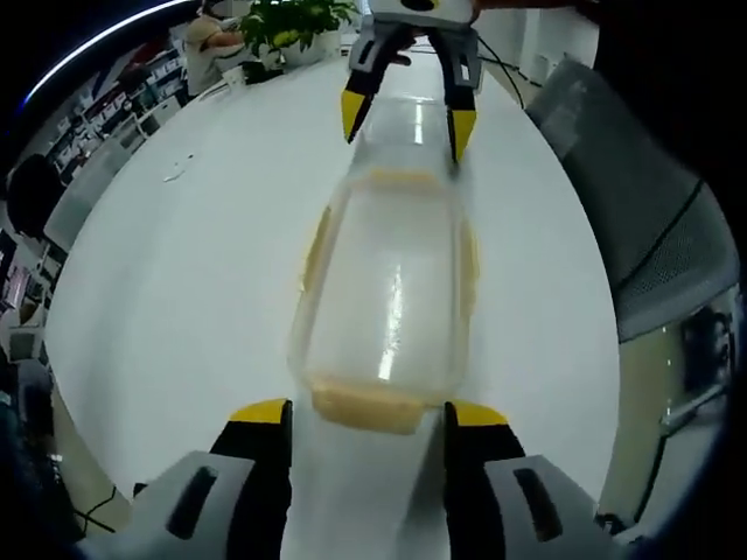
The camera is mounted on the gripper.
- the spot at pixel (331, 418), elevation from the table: 0mm
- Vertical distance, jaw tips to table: 20mm
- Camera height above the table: 153mm
